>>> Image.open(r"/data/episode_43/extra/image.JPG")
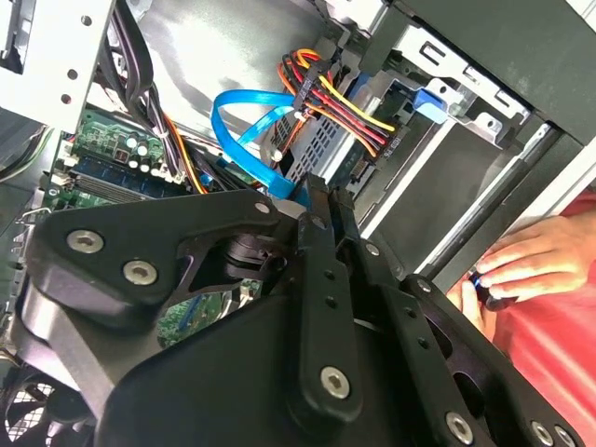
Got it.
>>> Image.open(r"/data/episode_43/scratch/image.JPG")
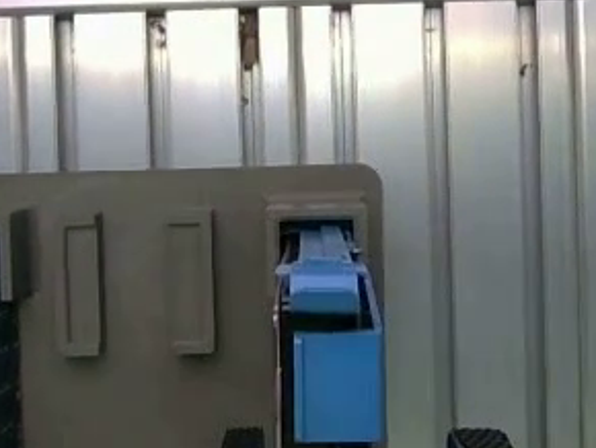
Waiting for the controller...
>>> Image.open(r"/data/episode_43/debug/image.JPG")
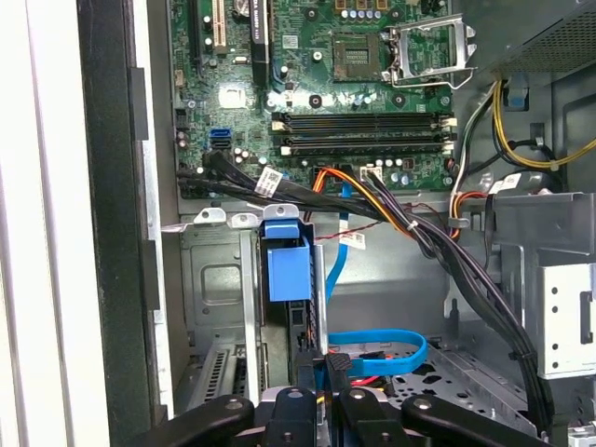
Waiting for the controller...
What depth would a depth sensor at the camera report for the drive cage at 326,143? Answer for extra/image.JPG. 8.5 inches
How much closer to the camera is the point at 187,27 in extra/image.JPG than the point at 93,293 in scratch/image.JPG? 2.5 inches
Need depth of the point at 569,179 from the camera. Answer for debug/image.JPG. 13.2 inches
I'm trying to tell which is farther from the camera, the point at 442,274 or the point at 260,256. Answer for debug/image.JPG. the point at 442,274
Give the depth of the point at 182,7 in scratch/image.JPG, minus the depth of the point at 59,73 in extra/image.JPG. 8.3 inches
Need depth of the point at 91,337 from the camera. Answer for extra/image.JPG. 2.6 inches
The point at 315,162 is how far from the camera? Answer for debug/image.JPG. 12.6 inches
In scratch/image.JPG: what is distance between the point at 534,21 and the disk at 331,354 8.5 inches
